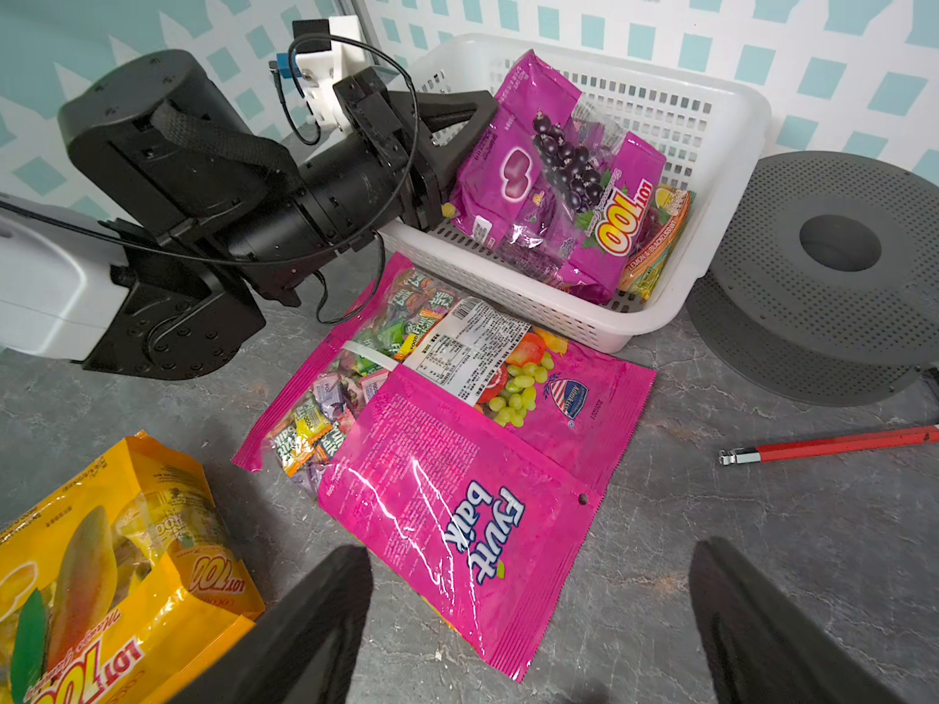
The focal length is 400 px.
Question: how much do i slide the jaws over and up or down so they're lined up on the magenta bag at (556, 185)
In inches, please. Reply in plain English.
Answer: You'd go 0.7 in right and 2.1 in up.

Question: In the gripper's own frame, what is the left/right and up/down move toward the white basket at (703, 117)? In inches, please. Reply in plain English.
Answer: The sideways and vertical offset from the gripper's axis to the white basket at (703, 117) is 6.3 in right and 3.9 in up.

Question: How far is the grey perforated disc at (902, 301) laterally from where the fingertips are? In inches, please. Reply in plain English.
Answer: Roughly 10.1 in right for the grey perforated disc at (902, 301).

